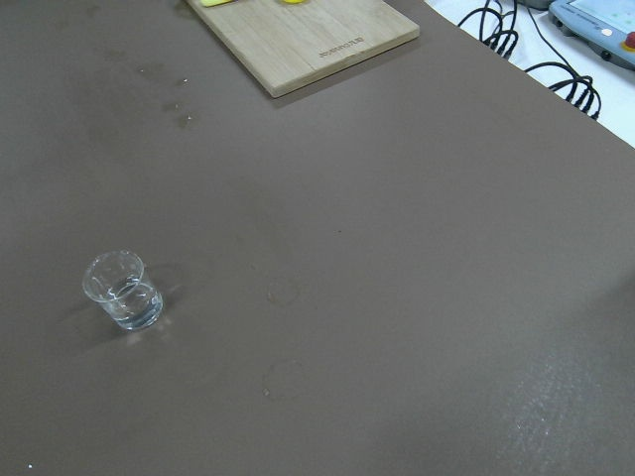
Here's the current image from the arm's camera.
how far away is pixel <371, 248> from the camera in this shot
45.7 cm.
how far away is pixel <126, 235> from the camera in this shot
47.9 cm.
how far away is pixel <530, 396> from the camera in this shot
36.9 cm.
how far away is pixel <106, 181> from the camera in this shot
52.4 cm.
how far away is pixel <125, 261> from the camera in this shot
40.8 cm.
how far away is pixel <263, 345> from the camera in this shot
40.3 cm.
